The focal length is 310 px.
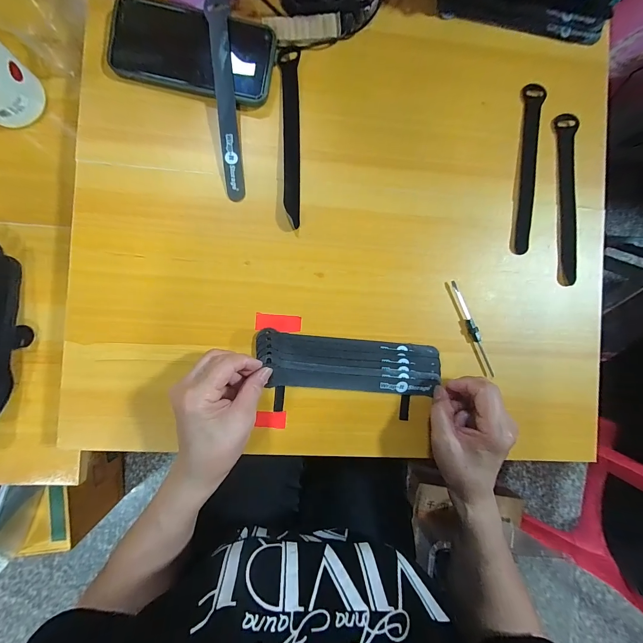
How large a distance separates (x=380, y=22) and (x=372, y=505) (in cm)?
56.9

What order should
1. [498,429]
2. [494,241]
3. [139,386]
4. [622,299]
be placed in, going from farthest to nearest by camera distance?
1. [622,299]
2. [494,241]
3. [139,386]
4. [498,429]

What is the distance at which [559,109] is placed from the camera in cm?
35.7

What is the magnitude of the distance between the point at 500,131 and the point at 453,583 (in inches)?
20.64

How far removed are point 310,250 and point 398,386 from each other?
176 mm

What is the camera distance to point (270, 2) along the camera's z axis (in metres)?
0.34

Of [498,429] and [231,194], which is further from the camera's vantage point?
[231,194]

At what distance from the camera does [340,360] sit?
33.4cm

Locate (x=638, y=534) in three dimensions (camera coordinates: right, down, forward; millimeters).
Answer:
(559, 376, 541)

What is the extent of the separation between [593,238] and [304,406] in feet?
1.27

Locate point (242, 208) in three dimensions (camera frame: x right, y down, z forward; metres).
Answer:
(-0.086, -0.122, 0.332)

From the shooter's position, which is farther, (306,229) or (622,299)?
(622,299)

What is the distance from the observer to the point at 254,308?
33.1 centimetres

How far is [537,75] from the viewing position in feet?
1.18

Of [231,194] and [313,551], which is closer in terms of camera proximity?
[313,551]

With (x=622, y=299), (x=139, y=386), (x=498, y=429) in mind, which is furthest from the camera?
(x=622, y=299)

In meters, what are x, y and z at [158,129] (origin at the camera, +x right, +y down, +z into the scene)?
(-0.174, -0.204, 0.326)

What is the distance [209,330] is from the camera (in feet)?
1.08

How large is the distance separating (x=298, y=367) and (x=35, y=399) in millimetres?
313

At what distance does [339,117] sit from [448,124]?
12.9 centimetres

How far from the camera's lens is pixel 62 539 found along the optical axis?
2.088 ft

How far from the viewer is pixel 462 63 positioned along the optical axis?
0.36 metres

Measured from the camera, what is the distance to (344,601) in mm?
242
